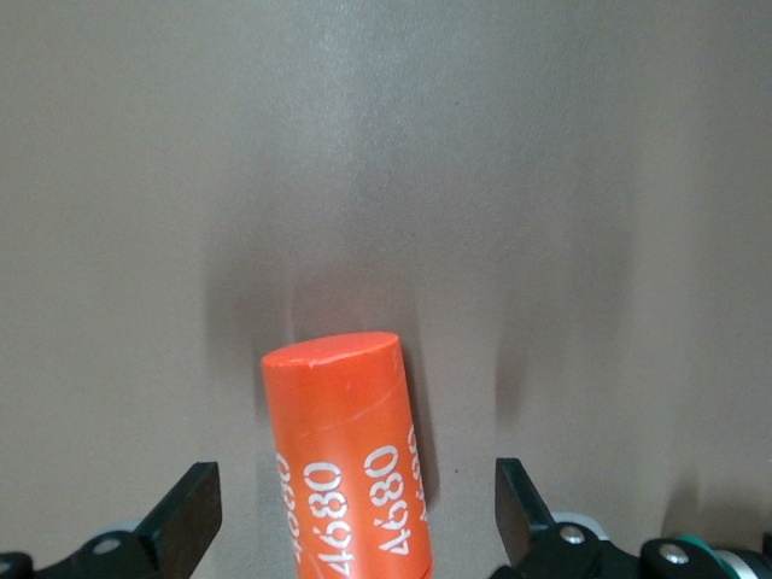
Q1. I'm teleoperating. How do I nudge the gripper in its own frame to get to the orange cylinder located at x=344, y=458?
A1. 0.3 centimetres left; 1.5 centimetres up; 2.4 centimetres back.

